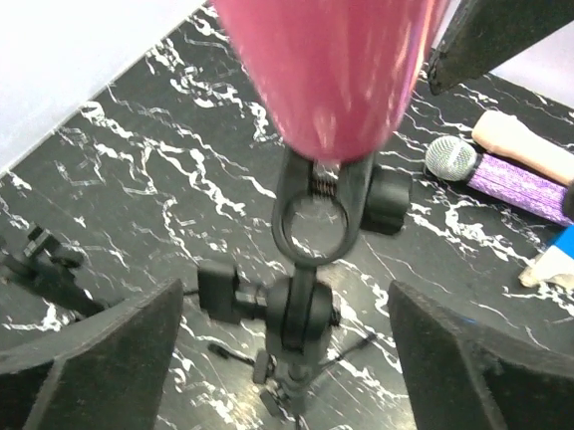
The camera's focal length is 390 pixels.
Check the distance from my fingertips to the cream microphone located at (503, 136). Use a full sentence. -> From the end effector fingertips to the cream microphone located at (503, 136) it is 0.440 m.
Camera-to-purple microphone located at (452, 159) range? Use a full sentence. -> The purple microphone located at (452, 159) is at a depth of 0.447 m.
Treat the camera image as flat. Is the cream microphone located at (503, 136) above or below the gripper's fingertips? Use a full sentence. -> In the camera image, the cream microphone located at (503, 136) is above the gripper's fingertips.
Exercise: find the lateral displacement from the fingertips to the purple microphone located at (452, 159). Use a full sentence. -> The lateral move that lines the hand up with the purple microphone located at (452, 159) is 0.189 m to the right.
